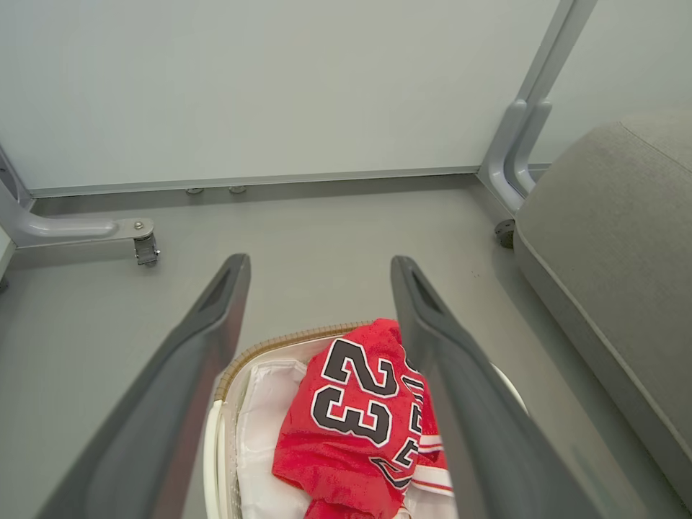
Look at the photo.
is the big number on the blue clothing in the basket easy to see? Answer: The clothing is red, not blue, and its number is easy to see.
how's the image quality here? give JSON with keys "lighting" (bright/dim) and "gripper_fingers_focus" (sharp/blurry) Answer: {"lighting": "bright", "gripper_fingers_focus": "blurry"}
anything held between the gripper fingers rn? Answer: no, nothing held
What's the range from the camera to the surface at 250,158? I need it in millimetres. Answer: 657mm.
